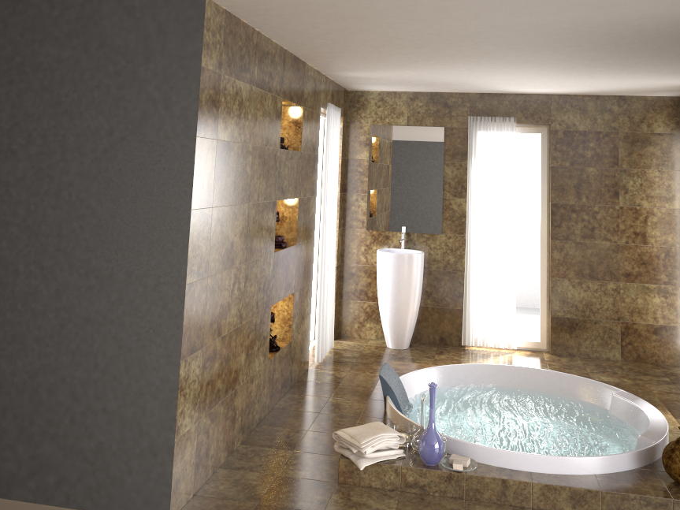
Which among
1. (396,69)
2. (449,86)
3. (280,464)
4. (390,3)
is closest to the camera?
(390,3)

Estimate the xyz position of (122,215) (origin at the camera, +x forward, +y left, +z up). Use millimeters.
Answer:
(3474, 1085, 197)

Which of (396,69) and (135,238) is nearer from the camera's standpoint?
(135,238)

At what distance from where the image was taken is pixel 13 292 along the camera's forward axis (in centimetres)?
363

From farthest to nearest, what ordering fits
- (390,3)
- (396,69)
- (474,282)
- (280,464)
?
(474,282), (396,69), (280,464), (390,3)

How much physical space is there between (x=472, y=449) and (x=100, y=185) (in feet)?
7.98

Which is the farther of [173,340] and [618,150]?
[618,150]

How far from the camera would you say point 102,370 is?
357cm

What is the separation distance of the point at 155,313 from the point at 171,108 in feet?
3.27

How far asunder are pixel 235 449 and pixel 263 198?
147cm

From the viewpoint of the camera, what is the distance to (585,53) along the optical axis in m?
4.36

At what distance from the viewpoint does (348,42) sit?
171 inches

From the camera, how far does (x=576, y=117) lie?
6571 millimetres

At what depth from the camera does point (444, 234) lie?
6.96 meters

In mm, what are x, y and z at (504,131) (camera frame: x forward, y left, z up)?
(6704, -1647, 1206)

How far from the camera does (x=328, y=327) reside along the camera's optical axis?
21.4 ft

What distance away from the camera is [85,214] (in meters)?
3.51

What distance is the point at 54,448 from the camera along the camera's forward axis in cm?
366

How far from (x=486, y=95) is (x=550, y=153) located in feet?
2.77

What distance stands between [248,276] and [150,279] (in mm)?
952

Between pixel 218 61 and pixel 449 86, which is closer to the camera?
pixel 218 61

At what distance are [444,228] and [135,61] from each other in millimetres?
4199

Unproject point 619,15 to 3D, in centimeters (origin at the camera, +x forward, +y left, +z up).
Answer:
(329, -144, 120)
